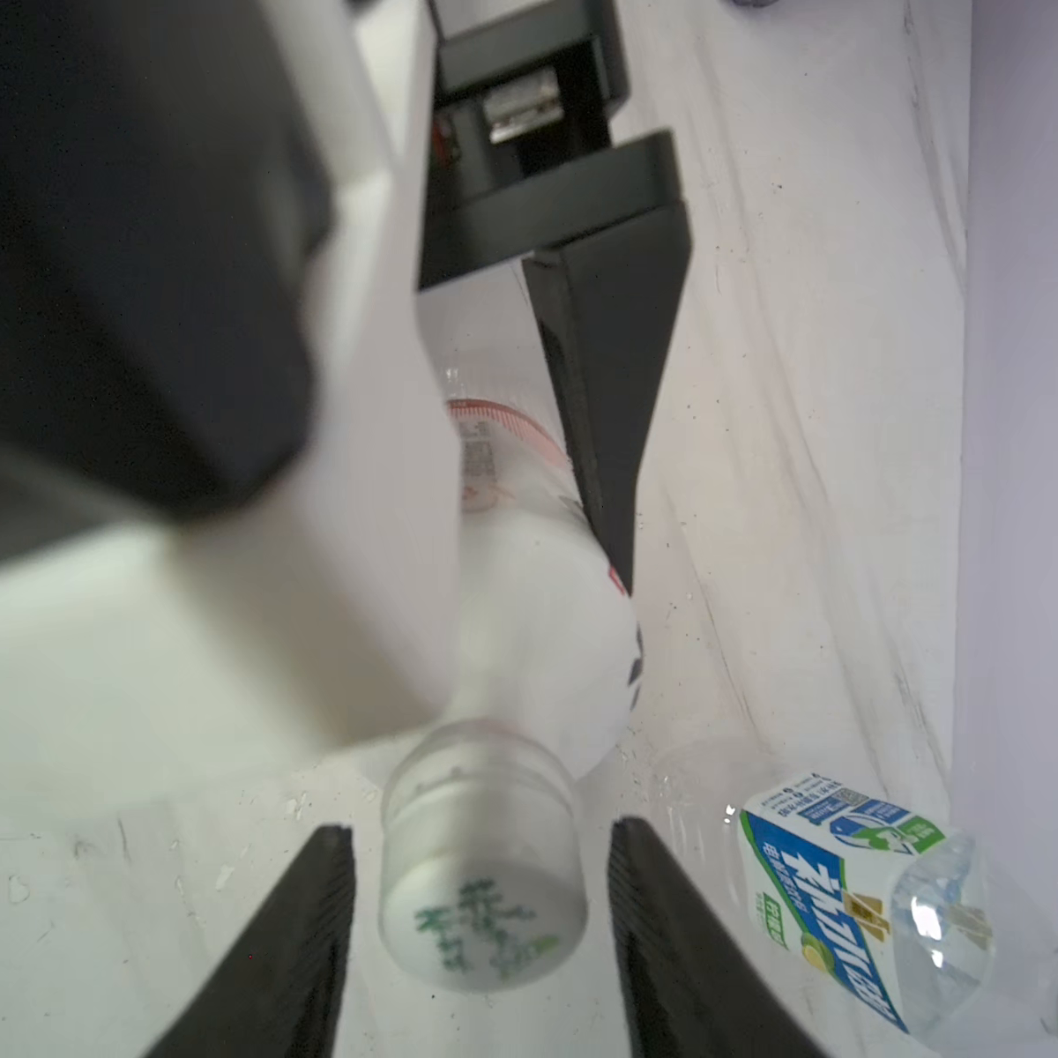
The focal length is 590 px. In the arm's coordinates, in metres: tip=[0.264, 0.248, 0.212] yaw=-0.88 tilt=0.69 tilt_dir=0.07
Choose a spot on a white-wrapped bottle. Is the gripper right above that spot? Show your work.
White-wrapped bottle: pixel (539, 588)
Spot straight below the gripper: (482, 855)
Gap right in the picture: about 0.015 m
Gap up in the picture: about 0.039 m
Picture right, in the arm's axes = (cos(yaw), sin(yaw)) = (cos(-0.88), sin(-0.88)) = (0.637, -0.771)
Picture up, in the arm's axes = (-sin(yaw), cos(yaw)) = (0.771, 0.637)
Move = gap right * picture right + gap up * picture up = 0.015 * (0.637, -0.771) + 0.039 * (0.771, 0.637) = (0.040, 0.013) m
New position = tip + move = (0.264, 0.248) + (0.040, 0.013) = (0.304, 0.261) m
Length of the move = sqrt(0.040^2 + 0.013^2) = 0.042 m
Lined up (within 0.02 m)? 0.042 >= 0.02, so no
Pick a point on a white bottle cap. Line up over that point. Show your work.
White bottle cap: pixel (481, 905)
Spot straight below the gripper: (482, 855)
Gap right in the picture: about -0.007 m
Gap up in the picture: about -0.001 m
Picture right, in the arm's axes = (cos(yaw), sin(yaw)) = (cos(-0.88), sin(-0.88)) = (0.637, -0.771)
Picture up, in the arm's axes = (-sin(yaw), cos(yaw)) = (0.771, 0.637)
Move = gap right * picture right + gap up * picture up = -0.007 * (0.637, -0.771) + (-0.001) * (0.771, 0.637) = (-0.005, 0.005) m
New position = tip + move = (0.264, 0.248) + (-0.005, 0.005) = (0.259, 0.253) m
Length of the move = sqrt((-0.005)^2 + 0.005^2) = 0.007 m
Lined up to begin with (within 0.02 m)? 0.007 < 0.02, so yes
